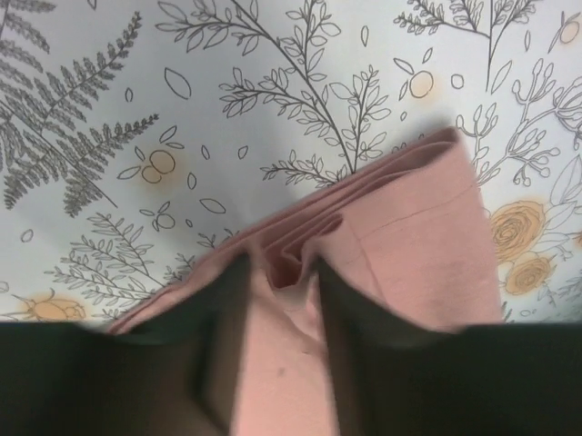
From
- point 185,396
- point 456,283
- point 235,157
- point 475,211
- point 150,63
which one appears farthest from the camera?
point 456,283

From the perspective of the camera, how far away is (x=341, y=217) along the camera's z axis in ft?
0.46

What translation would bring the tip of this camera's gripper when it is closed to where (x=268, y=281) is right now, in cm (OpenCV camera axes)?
(-0.5, 0.7, 0.0)

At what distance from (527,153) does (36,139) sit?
0.604 feet

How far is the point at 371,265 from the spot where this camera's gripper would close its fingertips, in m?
0.04

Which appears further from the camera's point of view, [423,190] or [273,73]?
[423,190]

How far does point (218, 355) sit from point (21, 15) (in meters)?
0.10

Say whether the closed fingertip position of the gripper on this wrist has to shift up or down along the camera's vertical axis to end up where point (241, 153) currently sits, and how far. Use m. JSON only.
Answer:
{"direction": "up", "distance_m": 0.042}

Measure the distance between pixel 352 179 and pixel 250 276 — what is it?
2.25 inches

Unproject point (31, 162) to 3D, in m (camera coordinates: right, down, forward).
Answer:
(-0.081, -0.019, 0.114)

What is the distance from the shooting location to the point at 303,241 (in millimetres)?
143

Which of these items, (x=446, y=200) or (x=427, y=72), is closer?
(x=427, y=72)

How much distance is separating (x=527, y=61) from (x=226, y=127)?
11.0 centimetres

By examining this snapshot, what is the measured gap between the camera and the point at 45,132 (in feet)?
0.36

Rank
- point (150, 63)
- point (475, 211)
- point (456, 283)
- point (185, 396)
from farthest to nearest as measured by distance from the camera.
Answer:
1. point (456, 283)
2. point (475, 211)
3. point (150, 63)
4. point (185, 396)

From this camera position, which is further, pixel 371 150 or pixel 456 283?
pixel 456 283

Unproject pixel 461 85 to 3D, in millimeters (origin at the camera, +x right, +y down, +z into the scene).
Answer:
(64, -48, 126)

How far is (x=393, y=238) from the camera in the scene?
15.2 cm

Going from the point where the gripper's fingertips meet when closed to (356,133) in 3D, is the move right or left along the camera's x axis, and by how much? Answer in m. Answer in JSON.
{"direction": "right", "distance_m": 0.028}

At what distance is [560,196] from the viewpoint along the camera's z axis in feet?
0.54

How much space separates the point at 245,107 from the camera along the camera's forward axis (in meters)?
0.12

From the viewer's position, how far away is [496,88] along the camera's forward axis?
0.13 metres

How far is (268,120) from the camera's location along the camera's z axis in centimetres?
12.1

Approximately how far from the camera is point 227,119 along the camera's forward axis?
0.12 metres

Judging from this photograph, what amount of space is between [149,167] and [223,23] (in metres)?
0.05

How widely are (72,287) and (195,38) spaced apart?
108 millimetres

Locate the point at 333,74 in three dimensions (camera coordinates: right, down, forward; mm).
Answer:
(16, -48, 116)
